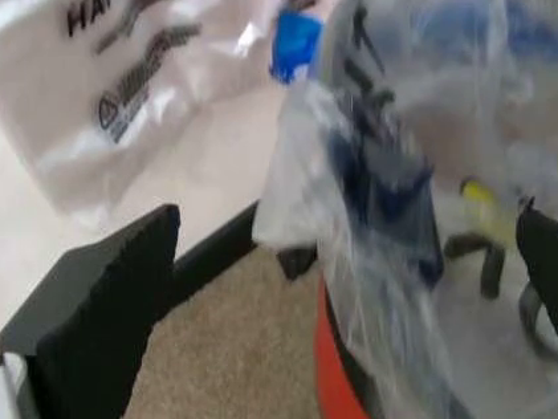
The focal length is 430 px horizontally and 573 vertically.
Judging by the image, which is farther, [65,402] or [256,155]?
[256,155]

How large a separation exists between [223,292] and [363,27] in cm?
39.4

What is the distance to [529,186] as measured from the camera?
0.248 meters

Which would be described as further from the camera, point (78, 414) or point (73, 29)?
point (73, 29)

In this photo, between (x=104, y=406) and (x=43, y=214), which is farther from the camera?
(x=43, y=214)

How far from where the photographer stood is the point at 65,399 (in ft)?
0.250

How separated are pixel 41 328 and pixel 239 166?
1.367 feet

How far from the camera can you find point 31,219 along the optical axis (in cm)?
38.8

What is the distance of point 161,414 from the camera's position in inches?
18.70

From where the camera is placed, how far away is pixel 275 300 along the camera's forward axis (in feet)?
1.724

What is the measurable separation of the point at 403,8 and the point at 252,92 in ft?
0.845

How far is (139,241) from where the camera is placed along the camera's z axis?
0.347 feet

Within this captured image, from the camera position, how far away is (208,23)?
36.4 cm

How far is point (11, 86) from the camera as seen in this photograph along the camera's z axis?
27.1cm

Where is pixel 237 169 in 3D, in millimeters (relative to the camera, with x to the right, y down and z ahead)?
(-45, -34, 492)

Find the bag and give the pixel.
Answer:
(381, 190)

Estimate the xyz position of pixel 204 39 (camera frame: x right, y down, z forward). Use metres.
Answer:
(-0.062, -0.107, 0.371)
